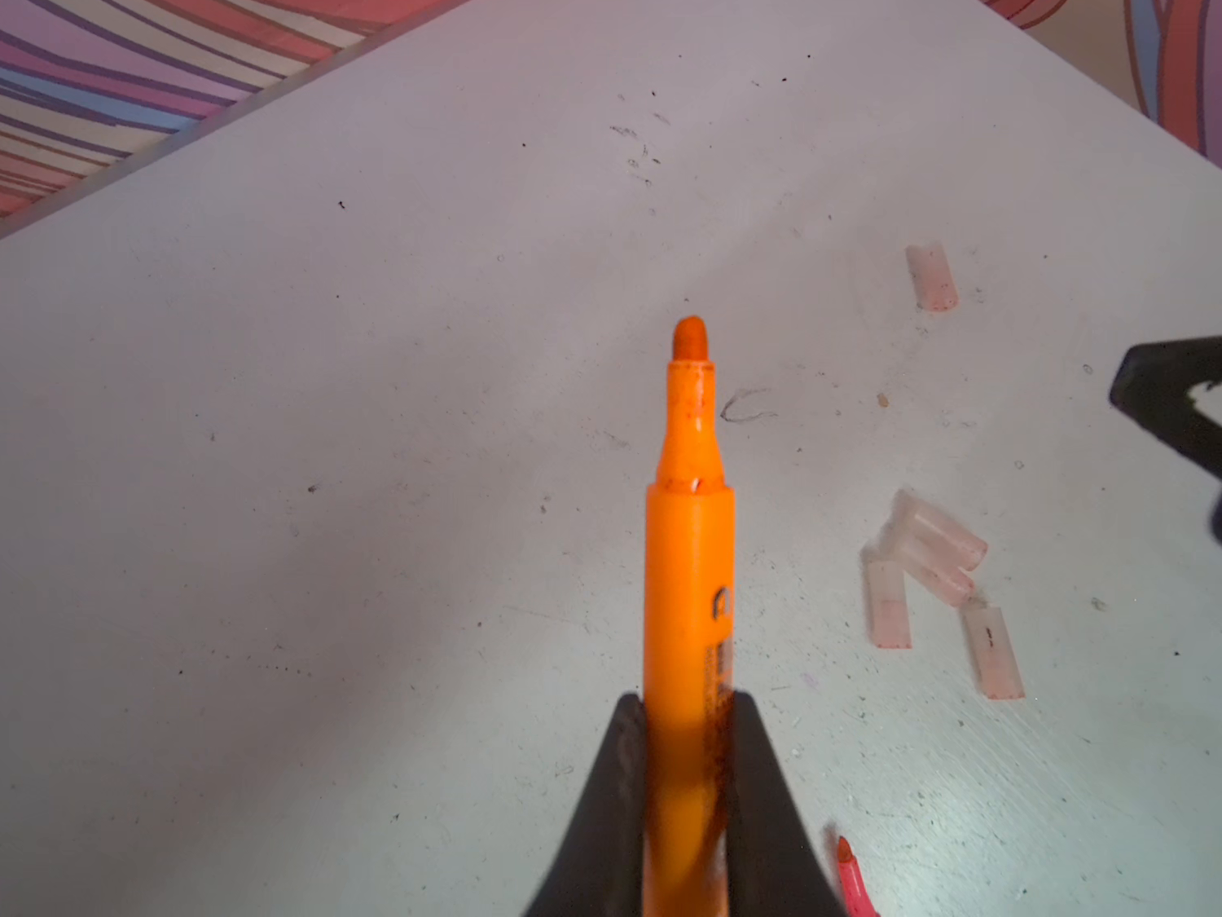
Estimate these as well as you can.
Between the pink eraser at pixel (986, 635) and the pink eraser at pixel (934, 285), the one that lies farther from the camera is the pink eraser at pixel (934, 285).
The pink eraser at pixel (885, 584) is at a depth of 25.2 centimetres.
